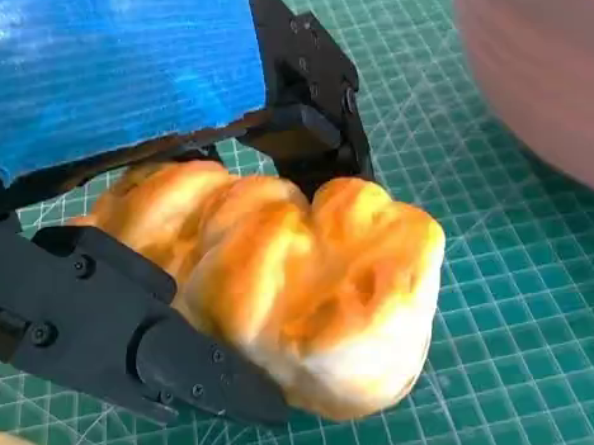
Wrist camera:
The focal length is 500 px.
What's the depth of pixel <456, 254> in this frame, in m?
0.183 meters, roughly.
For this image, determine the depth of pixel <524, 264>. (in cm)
Looks like 17.9 centimeters.
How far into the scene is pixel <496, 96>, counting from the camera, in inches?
Somewhere near 6.9 inches.
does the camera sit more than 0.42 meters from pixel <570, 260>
No
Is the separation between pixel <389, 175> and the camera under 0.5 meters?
Yes
